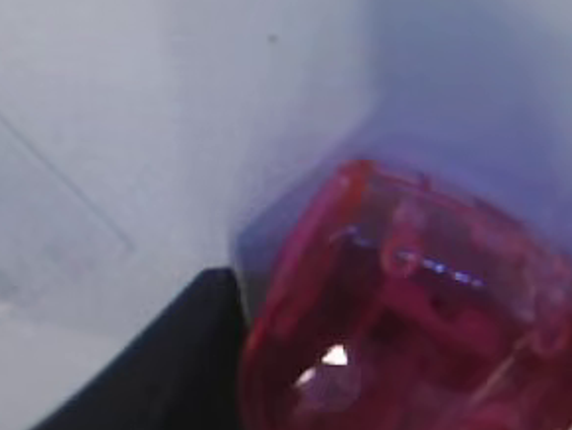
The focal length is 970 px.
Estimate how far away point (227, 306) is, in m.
0.105
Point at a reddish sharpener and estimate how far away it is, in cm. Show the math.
Pixel: (427, 350)
Opposite edges: (269, 294), (566, 429)
Apparent size = √((566 - 269)² + (429 - 294)²) = 326 px
Real size ≈ 3.6 cm
Depth = focal length × real size / apparent size = 970 × 3.6 / 326 = 10.7 cm
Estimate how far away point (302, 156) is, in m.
0.114
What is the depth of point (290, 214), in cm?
11.8
